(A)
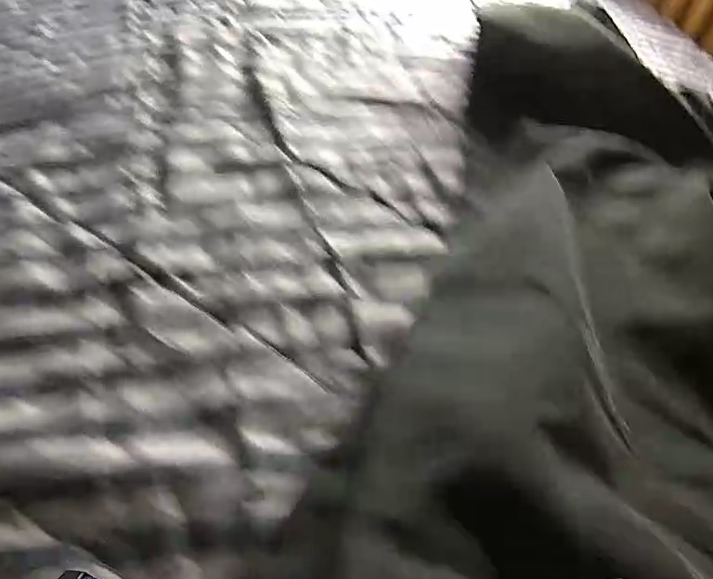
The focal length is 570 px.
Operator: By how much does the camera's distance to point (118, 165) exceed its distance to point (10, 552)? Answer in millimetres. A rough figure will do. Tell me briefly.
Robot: 130 millimeters behind.
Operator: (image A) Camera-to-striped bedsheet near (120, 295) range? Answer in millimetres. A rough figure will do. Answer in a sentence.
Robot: That's 235 millimeters.
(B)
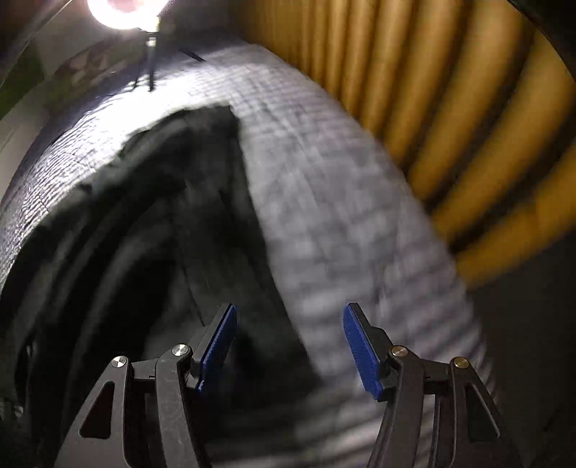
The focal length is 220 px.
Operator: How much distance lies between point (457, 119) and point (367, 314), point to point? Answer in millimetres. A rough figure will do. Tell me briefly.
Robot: approx 176 millimeters
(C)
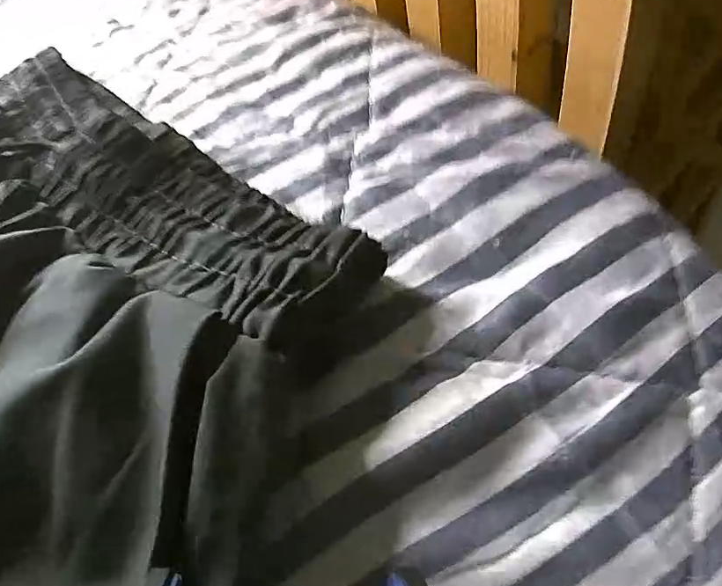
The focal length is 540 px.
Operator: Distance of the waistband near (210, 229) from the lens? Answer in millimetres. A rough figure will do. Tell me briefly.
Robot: Estimated at 164 millimeters.
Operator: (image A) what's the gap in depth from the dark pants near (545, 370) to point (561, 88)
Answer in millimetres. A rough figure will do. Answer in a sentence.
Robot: It's 156 millimeters farther away.
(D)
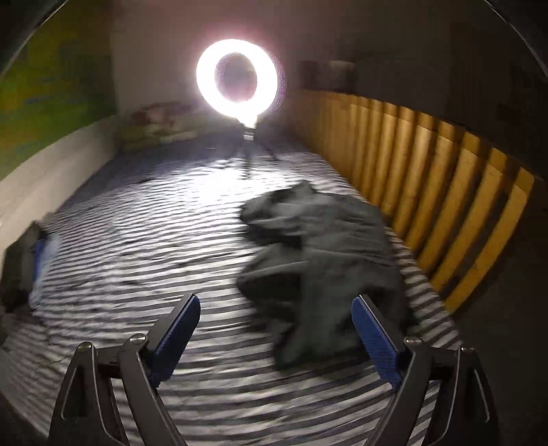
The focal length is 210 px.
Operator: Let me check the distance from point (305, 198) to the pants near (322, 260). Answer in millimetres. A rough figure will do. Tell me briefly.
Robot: Straight line: 218 millimeters.
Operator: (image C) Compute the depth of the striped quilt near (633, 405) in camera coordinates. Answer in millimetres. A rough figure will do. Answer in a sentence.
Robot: The camera is 128 millimeters from the striped quilt near (633, 405).
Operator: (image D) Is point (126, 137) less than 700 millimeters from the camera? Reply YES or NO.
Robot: NO
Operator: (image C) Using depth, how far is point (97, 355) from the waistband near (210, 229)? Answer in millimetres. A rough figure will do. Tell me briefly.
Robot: About 55 millimeters apart.
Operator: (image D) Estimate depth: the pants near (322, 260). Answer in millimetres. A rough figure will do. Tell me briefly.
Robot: Maybe 306 millimeters.
